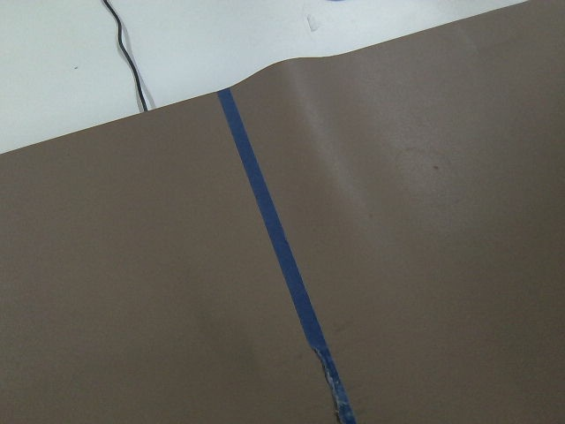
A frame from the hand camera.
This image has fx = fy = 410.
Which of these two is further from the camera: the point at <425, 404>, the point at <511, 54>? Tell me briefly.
The point at <511, 54> is the farther one.
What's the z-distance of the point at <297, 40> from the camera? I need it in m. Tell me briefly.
About 0.473 m from the camera.
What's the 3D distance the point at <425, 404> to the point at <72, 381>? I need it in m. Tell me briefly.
Roughly 0.206 m.
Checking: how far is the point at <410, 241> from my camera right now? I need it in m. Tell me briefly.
About 0.271 m from the camera.
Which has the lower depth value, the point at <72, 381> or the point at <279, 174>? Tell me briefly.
the point at <72, 381>
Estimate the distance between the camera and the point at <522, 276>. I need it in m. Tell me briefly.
I'd say 0.260 m.
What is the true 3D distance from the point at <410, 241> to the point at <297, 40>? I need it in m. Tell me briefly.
I'd say 0.306 m.
